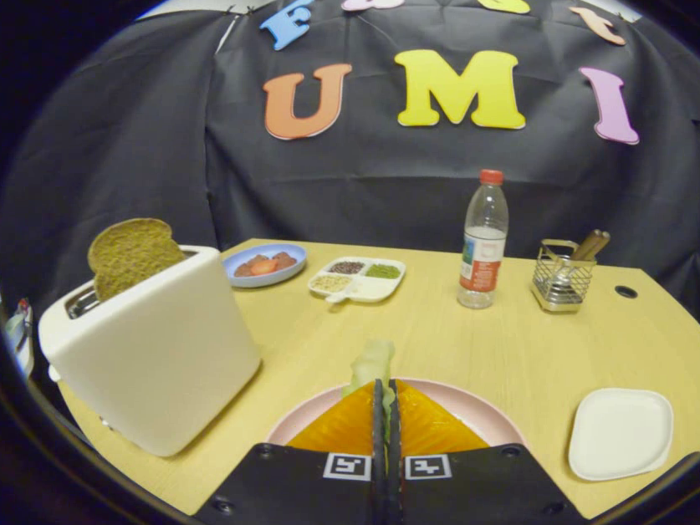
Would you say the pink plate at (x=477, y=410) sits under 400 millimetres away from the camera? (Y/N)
Y

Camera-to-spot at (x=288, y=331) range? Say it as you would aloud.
Three hundred sixty-six millimetres

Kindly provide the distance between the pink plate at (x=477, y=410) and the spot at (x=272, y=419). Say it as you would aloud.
One hundred ninety-nine millimetres

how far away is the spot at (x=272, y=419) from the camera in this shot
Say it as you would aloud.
Two hundred twenty millimetres

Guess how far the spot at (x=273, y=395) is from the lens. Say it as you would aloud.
Two hundred fifty-three millimetres

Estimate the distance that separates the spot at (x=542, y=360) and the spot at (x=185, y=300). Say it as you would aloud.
Three hundred ninety-one millimetres

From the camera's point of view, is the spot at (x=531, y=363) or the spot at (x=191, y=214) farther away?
The spot at (x=191, y=214)

